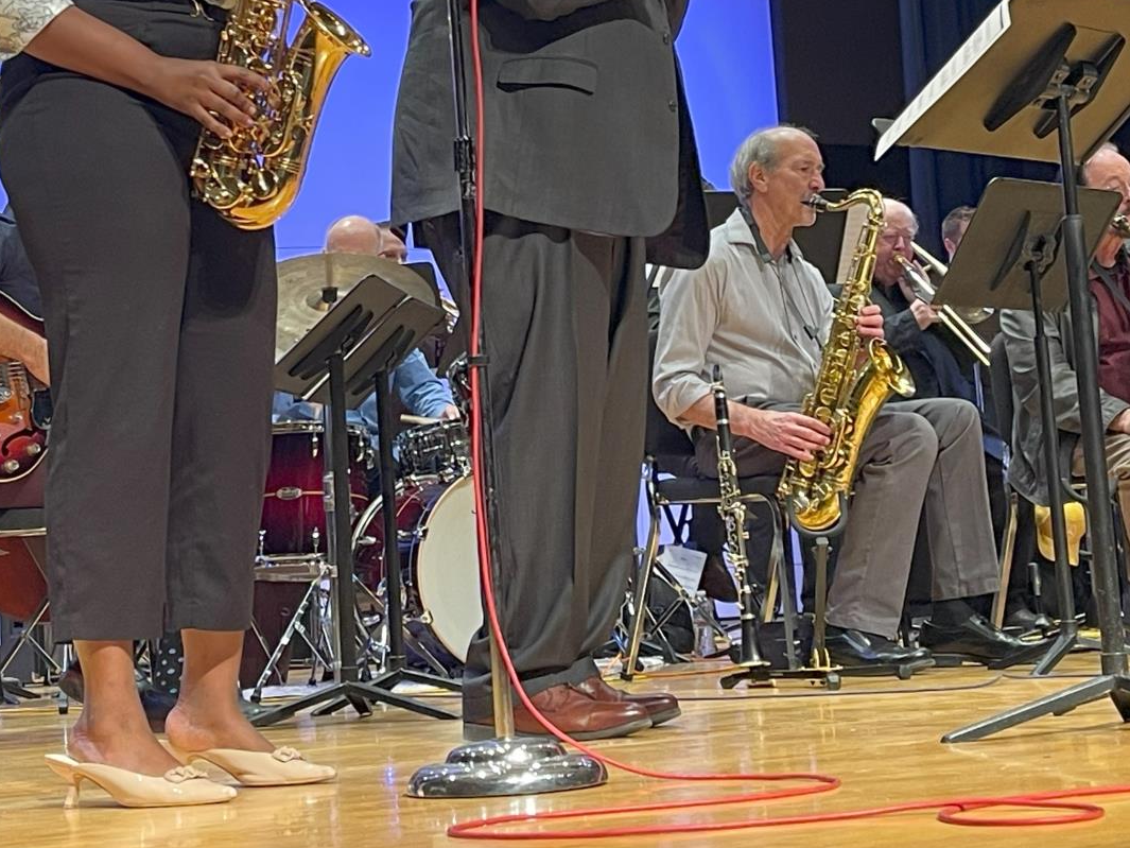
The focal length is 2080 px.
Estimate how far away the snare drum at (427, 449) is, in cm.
609.8
